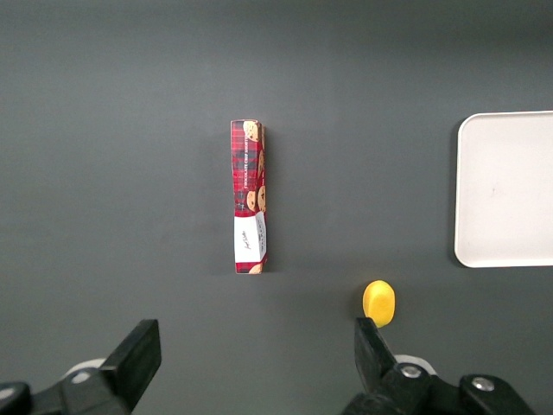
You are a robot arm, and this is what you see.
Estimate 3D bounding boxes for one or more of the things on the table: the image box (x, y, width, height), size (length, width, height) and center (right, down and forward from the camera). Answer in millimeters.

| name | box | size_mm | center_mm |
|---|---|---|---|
| red cookie box | [231, 119, 36, 154] | [231, 48, 87] | [-41, -19, 551] |

